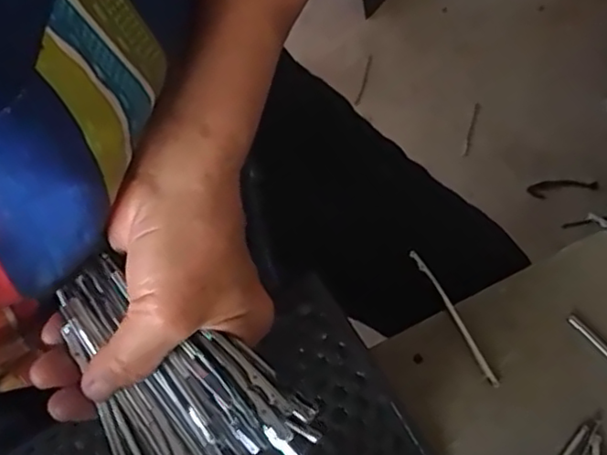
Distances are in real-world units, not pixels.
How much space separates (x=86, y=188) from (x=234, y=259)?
0.07 meters

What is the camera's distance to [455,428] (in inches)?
15.85

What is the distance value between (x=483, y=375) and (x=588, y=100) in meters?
0.89

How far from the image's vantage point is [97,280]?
29.0 cm

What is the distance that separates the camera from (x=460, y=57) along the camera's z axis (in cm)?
114.6

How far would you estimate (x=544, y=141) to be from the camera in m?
1.06

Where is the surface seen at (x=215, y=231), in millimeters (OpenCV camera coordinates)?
(-36, 2, 260)

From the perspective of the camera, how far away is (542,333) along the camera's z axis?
423mm

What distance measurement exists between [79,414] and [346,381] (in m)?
0.13

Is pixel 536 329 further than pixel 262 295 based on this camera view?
Yes

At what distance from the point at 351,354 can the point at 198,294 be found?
0.331 ft

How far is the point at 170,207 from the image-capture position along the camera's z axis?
0.26 meters

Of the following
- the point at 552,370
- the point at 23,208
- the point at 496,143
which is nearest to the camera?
the point at 23,208

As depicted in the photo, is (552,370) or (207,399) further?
(552,370)

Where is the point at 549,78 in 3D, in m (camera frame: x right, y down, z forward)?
(0.464, -0.281, 1.150)

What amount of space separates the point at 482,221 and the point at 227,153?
0.28 metres

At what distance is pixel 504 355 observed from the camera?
0.41 metres

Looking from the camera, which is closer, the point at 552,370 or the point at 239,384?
the point at 239,384

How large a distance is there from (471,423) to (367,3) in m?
0.95

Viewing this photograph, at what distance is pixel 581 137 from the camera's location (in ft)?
3.51

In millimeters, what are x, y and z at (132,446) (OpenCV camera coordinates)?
(-77, 98, 286)

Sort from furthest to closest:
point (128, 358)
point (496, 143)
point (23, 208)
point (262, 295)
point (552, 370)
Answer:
1. point (496, 143)
2. point (552, 370)
3. point (262, 295)
4. point (128, 358)
5. point (23, 208)

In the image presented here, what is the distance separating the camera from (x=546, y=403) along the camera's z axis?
1.332 feet
